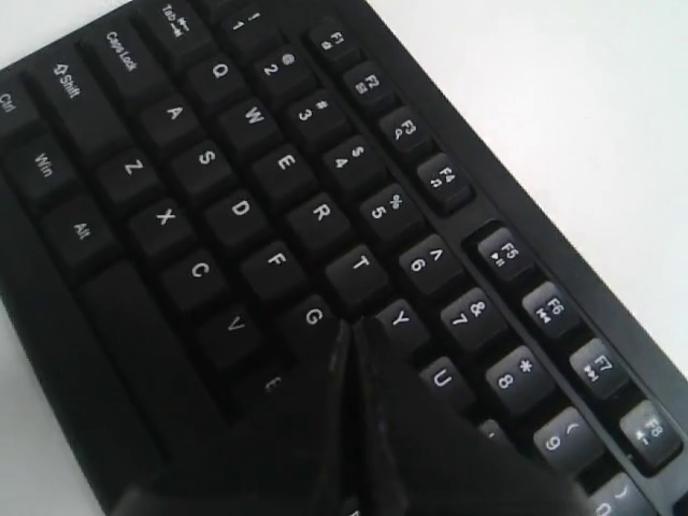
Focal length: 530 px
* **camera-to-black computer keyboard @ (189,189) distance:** 15.4 cm.
